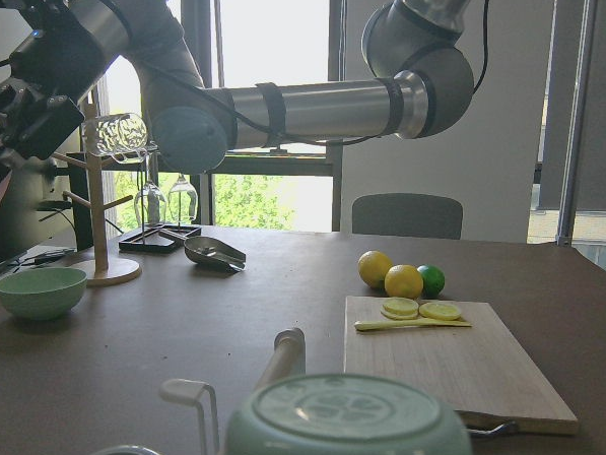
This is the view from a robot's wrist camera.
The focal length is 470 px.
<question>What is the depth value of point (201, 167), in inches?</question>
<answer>22.0 inches.</answer>
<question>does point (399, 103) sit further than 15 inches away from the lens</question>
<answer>Yes.</answer>
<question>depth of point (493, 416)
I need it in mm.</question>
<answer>491 millimetres.</answer>
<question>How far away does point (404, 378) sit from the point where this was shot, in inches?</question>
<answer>22.0 inches.</answer>
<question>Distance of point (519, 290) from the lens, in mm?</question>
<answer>906 millimetres.</answer>
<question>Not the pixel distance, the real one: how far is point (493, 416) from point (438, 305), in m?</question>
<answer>0.280 metres.</answer>
